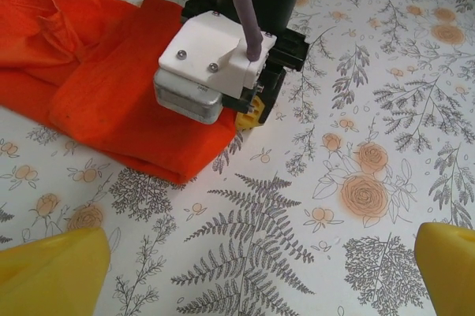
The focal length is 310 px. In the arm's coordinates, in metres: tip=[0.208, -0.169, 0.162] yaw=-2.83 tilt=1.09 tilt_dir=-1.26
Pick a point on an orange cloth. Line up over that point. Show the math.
Orange cloth: pixel (81, 50)
Spot straight below the gripper: (264, 304)
Gap right in the picture ≈ -0.190 m
Gap up in the picture ≈ 0.236 m
Picture right, in the arm's axes = (cos(yaw), sin(yaw)) = (cos(-2.83), sin(-2.83)) = (-0.952, -0.307)
Picture up, in the arm's axes = (-sin(yaw), cos(yaw)) = (0.307, -0.952)
Move = gap right * picture right + gap up * picture up = -0.190 * (-0.952, -0.307) + 0.236 * (0.307, -0.952) = (0.253, -0.166) m
Target = tip + move = (0.208, -0.169) + (0.253, -0.166) = (0.461, -0.335) m
Distance to move = sqrt(0.253^2 + (-0.166)^2) = 0.303 m
Already lined up (within 0.02 m)? 0.303 >= 0.02, so no
